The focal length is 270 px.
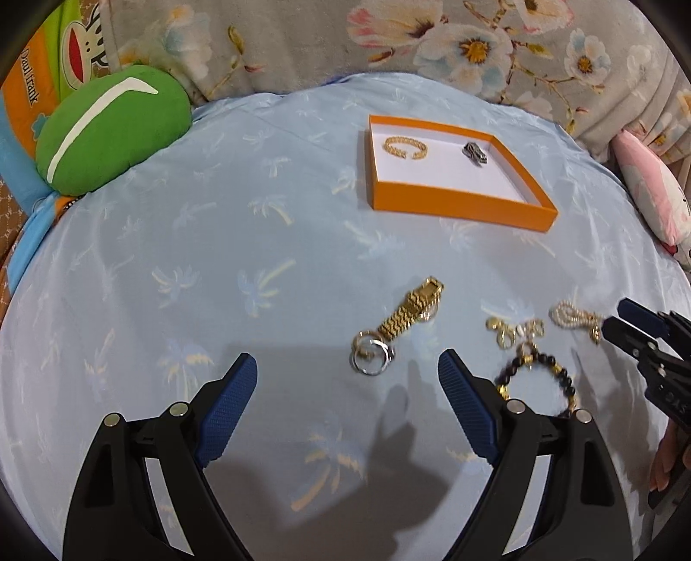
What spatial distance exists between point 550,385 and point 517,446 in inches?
5.11

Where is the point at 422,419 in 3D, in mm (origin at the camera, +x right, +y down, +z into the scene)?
(43, 77, 128)

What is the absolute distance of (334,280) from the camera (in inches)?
7.31

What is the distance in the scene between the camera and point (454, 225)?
0.230m

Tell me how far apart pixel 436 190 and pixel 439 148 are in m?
0.179

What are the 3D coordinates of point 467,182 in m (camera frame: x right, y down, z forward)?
(0.150, -0.120, 0.286)

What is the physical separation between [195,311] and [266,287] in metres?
0.055

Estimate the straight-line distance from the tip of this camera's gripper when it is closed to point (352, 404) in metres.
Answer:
0.033

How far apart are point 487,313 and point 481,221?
11.1 centimetres

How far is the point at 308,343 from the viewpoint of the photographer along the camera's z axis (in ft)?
0.510

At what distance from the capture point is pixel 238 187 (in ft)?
0.854

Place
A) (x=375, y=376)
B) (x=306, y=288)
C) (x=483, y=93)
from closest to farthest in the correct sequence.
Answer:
(x=375, y=376) → (x=306, y=288) → (x=483, y=93)

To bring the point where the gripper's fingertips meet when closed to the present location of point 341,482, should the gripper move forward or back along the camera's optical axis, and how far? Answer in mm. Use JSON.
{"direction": "back", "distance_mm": 25}

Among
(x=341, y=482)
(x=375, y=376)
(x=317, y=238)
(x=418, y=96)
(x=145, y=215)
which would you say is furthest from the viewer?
(x=418, y=96)

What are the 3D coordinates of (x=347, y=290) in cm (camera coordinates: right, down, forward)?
(0.2, 0.7, 18.1)

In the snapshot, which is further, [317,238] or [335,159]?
[335,159]

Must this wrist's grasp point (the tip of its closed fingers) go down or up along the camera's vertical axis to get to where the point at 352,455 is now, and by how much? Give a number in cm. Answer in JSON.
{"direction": "down", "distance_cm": 5.6}

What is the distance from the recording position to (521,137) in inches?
14.87

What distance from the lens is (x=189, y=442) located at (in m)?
0.058

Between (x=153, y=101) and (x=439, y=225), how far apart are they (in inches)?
21.63

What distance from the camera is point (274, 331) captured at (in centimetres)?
15.9

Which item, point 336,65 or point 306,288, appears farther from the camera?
point 336,65

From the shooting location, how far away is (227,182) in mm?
267

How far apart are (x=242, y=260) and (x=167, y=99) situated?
0.461 metres

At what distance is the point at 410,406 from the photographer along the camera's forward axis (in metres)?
0.133

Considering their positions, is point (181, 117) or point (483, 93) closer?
point (181, 117)

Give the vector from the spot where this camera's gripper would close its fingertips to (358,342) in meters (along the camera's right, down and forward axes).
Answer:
(0.008, 0.003, 0.026)
